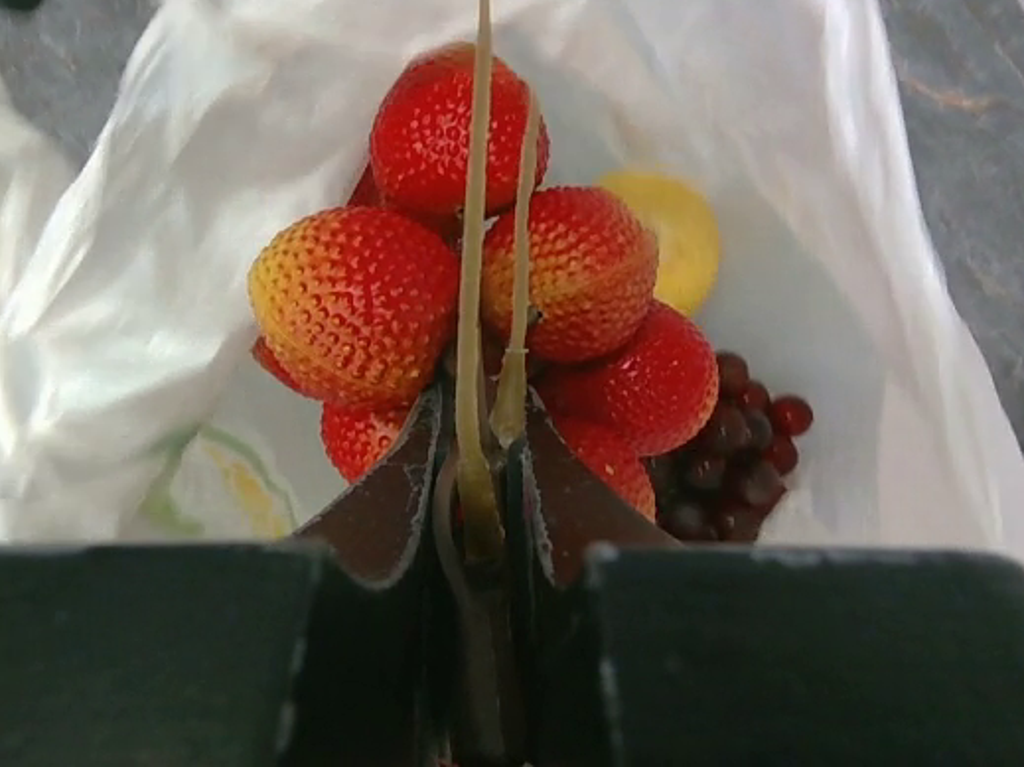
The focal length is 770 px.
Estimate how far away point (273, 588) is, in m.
0.033
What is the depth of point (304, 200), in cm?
20.0
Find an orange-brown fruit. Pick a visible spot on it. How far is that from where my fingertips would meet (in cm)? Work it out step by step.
Where the fingertips would meet: at (483, 403), depth ≈ 14.9 cm
Orange-brown fruit: at (354, 288), depth ≈ 13.0 cm
Forward = object depth - fingertip depth = 13.0 - 14.9 = -1.9 cm
Right of the fingertips ≈ -2.1 cm
Down from the fingertips ≈ -2.2 cm
Straight-line distance = √(forward² + right² + down²) = √((-1.9)² + (-2.1)² + (-2.2)²) = 3.6 cm
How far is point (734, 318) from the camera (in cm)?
38.1
